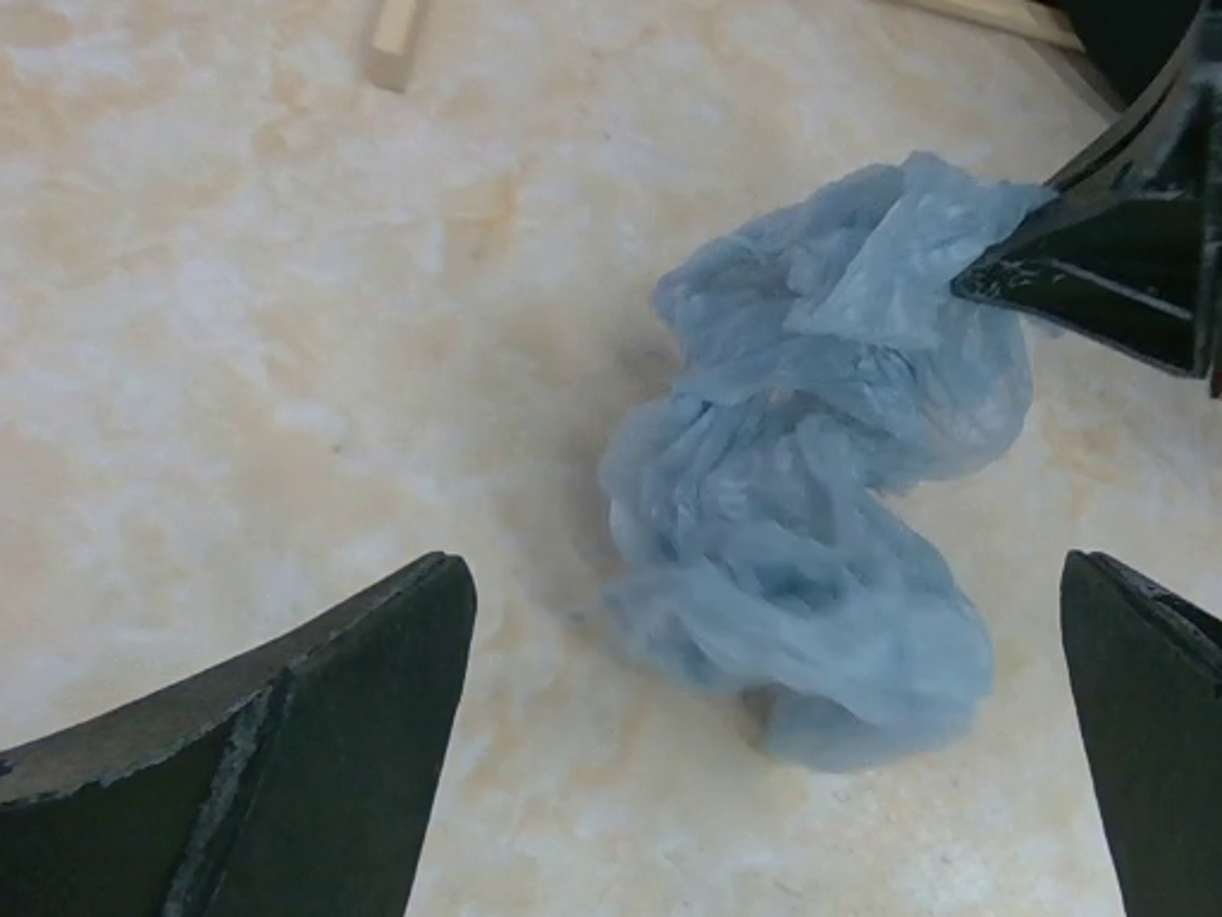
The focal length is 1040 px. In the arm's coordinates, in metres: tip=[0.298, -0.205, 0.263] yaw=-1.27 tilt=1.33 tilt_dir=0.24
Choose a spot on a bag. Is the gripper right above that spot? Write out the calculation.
Bag: pixel (810, 471)
Where the gripper would land: (602, 798)
Gap right in the image ≈ 0.048 m
Gap up in the image ≈ 0.086 m
Image right, in the arm's axes = (cos(yaw), sin(yaw)) = (cos(-1.27), sin(-1.27)) = (0.296, -0.955)
Image up, in the arm's axes = (-sin(yaw), cos(yaw)) = (0.955, 0.296)
Move = gap right × image right + gap up × image up = 0.048 × (0.296, -0.955) + 0.086 × (0.955, 0.296) = (0.096, -0.020) m
Goal = tip + move = (0.298, -0.205) + (0.096, -0.020) = (0.394, -0.225) m
Distance to move = √(0.096² + (-0.020)²) = 0.098 m
Lined up (within 0.02 m)? 0.098 ≥ 0.02, so no
